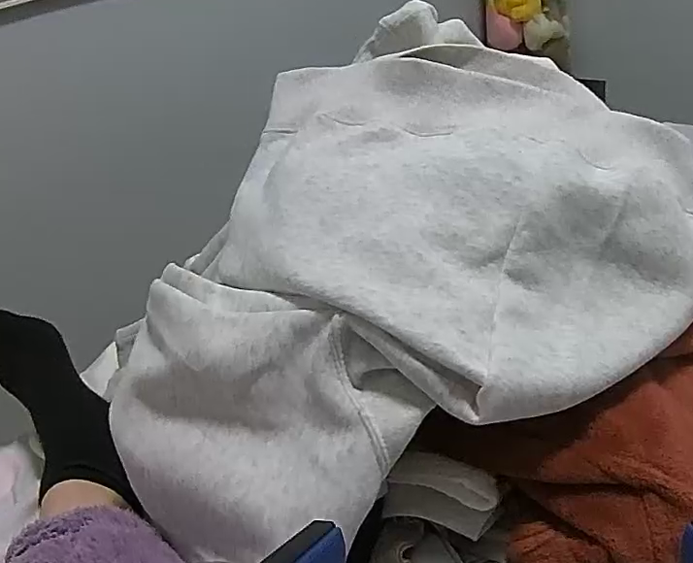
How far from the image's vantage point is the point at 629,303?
1.175 ft

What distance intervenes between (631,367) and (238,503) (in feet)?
0.691

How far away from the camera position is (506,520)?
14.16 inches

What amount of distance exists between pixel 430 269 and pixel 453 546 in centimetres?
14.9

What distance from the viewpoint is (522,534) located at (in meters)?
0.345

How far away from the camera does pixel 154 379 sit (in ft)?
1.301

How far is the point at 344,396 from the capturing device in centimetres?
35.2

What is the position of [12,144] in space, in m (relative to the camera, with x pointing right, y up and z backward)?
(-0.629, 0.260, -1.218)

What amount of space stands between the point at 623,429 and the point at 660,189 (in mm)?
144

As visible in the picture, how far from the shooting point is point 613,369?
1.107 feet

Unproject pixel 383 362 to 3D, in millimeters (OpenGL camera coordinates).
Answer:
(18, -40, -356)

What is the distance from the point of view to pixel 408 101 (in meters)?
0.448

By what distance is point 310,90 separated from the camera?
480 mm

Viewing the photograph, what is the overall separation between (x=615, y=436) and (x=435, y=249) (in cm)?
13.5

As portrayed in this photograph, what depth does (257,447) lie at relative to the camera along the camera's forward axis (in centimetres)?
36.3

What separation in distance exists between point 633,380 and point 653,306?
1.66 inches

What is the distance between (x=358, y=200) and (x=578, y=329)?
13.9cm

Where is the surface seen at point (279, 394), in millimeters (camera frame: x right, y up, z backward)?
(-35, -57, -365)
